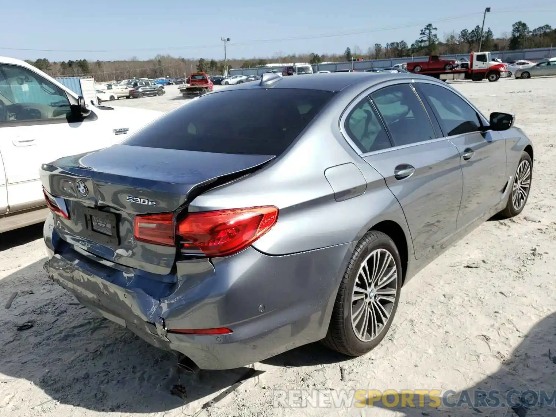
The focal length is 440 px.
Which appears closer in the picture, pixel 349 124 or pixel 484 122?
pixel 349 124

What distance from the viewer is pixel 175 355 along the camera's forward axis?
242 cm

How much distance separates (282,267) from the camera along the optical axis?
2087 mm

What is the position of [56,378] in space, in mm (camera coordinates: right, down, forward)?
(-1331, 1019, 2672)

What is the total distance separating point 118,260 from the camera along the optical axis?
2291 millimetres

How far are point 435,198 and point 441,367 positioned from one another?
1.16 m

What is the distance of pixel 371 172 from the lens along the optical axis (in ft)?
8.49

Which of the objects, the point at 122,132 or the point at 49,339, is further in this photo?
the point at 122,132

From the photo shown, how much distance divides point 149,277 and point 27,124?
353cm

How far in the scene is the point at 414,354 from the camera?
273cm

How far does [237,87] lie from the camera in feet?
11.2

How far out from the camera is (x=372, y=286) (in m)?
2.68

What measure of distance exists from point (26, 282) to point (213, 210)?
295 centimetres

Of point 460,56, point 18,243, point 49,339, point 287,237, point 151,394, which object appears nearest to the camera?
point 287,237

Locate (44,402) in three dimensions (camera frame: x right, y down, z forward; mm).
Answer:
(-1298, 1077, 2480)

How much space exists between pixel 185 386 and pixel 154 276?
0.81 m

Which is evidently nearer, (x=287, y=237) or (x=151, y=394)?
(x=287, y=237)

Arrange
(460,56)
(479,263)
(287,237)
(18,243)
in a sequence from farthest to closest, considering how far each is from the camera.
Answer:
(460,56), (18,243), (479,263), (287,237)

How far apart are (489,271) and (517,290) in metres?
0.36

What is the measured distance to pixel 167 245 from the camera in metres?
2.05

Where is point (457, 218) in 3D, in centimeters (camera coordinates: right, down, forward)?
(145, 8, 355)

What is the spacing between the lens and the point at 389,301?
2861 mm

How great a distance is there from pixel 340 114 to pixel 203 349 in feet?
5.03
